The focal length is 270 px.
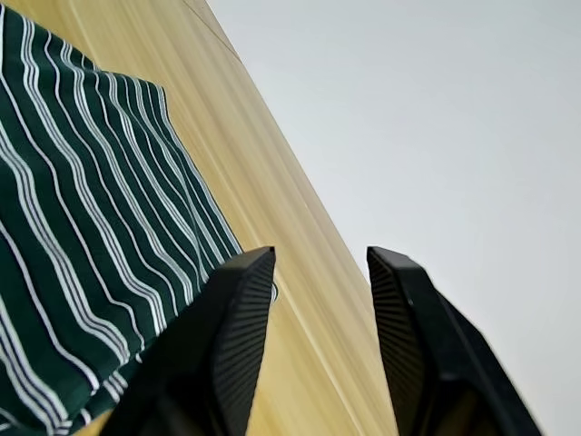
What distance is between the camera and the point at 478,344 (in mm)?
59

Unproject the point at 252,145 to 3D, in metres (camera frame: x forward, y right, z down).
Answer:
(0.518, -0.074, -0.166)

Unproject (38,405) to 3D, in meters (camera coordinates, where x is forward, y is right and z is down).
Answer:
(0.114, -0.108, 0.073)

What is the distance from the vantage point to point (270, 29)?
64.0 centimetres

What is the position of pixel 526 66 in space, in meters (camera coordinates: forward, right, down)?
(0.529, 0.458, -0.327)

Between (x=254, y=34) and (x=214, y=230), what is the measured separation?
0.591 m

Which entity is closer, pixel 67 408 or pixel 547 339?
pixel 67 408

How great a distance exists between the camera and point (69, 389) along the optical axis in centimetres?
12.2

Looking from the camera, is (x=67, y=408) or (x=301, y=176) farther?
(x=301, y=176)

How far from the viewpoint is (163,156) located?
0.270m

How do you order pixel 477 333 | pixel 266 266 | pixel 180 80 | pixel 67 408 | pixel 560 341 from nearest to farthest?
1. pixel 477 333
2. pixel 266 266
3. pixel 67 408
4. pixel 180 80
5. pixel 560 341

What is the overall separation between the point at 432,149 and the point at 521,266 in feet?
1.007

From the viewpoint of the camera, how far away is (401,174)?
61.5 centimetres

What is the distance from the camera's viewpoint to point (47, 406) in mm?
116

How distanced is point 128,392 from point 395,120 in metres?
0.669

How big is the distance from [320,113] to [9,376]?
2.151 feet

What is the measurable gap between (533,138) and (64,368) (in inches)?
30.02

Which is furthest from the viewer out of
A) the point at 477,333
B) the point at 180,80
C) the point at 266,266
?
the point at 180,80

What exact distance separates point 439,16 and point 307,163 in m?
0.393

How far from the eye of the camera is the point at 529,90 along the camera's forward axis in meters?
0.535

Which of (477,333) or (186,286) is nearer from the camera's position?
(477,333)

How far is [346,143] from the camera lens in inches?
25.13

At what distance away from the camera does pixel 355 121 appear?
625 mm
